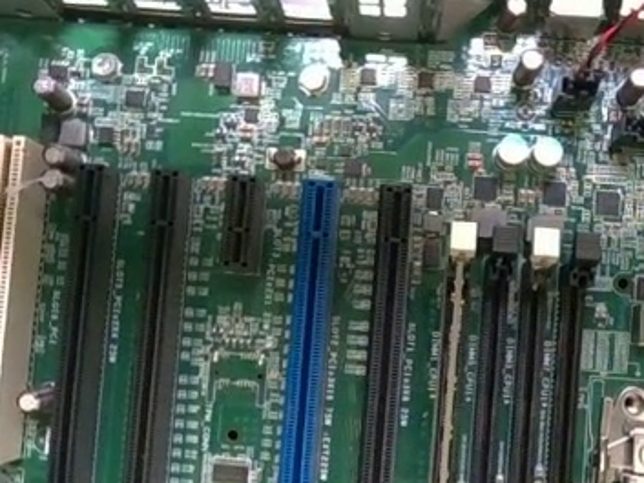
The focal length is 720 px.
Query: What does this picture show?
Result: It shows a close view of a green computer motherboard with expansion slots, memory slots and many small components.
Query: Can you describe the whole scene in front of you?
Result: I see a green circuit board filled with small electronic parts and several long slots, most of them black and one bright blue. Some slots on the right have white or black clips at their ends, and a pale slot runs along the left edge. Metal openings line the top, and a red wire shows near the top right.
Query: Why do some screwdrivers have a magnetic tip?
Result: A magnetic tip holds steel screws in place so they are less likely to drop.
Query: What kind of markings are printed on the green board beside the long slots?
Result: Small white lettering
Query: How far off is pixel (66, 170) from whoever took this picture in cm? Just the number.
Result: 20.3
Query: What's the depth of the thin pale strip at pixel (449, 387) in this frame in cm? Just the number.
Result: 18.8
